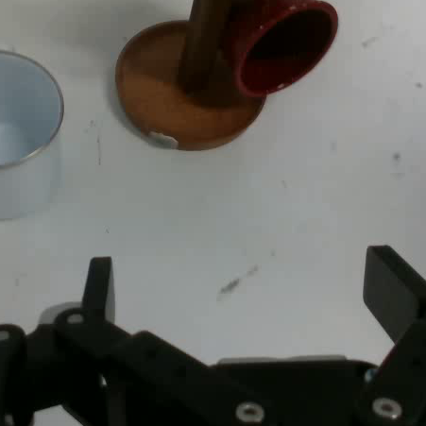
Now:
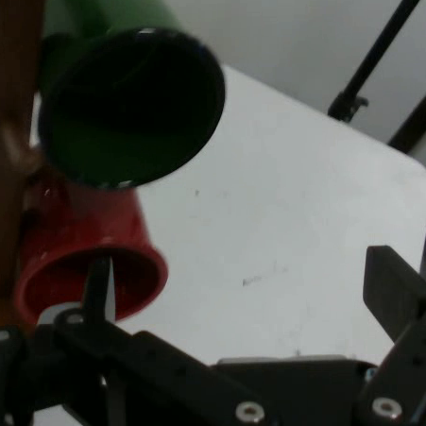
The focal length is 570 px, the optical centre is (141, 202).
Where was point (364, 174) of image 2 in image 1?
out of view
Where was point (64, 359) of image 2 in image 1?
on the gripper
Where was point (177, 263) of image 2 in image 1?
hidden
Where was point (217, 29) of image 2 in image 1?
out of view
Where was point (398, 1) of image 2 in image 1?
out of view
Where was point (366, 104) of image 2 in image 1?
out of view
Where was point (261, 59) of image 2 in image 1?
out of view
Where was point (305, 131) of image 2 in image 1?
out of view
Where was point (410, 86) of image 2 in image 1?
out of view
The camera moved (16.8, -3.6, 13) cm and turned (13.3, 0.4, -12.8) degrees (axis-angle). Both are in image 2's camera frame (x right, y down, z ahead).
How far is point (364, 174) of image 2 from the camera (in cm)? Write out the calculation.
Match in image 1: out of view, so can't triangulate
Estimated depth: about 64.6 cm
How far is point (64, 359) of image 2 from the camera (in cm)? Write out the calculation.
Match in image 1: it moves with the camera, so can't triangulate
Estimated depth: about 13.1 cm
